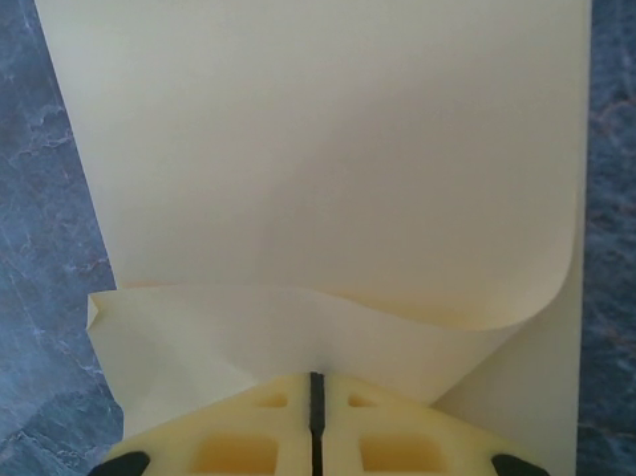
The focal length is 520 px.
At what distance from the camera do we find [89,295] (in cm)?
13.1

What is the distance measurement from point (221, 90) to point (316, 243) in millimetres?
29

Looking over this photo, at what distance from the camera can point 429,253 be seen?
73 mm

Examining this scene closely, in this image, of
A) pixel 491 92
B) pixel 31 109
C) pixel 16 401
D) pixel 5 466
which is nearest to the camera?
pixel 491 92

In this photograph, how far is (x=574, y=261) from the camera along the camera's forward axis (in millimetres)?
63

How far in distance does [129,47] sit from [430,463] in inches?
3.31

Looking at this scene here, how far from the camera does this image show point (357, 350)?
88 millimetres

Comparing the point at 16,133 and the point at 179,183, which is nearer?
the point at 179,183

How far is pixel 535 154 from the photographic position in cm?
6.0

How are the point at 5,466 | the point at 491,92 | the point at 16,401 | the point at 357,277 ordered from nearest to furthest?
the point at 491,92, the point at 357,277, the point at 16,401, the point at 5,466

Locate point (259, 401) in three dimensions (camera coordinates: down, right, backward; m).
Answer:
(0.025, -0.009, -0.080)

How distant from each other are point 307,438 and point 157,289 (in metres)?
0.056

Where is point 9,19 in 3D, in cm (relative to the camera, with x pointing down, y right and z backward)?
(-4.8, -6.7, -10.9)

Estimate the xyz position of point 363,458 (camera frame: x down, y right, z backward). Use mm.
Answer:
(29, 6, -71)

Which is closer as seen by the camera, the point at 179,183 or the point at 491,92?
the point at 491,92

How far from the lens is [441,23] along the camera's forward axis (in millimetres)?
61

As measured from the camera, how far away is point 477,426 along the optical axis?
80 mm

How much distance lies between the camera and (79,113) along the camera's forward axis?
107 millimetres

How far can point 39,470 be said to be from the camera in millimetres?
199

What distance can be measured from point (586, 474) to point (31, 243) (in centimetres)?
13.6

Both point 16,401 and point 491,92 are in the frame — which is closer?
point 491,92

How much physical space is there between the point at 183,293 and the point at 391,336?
0.151ft
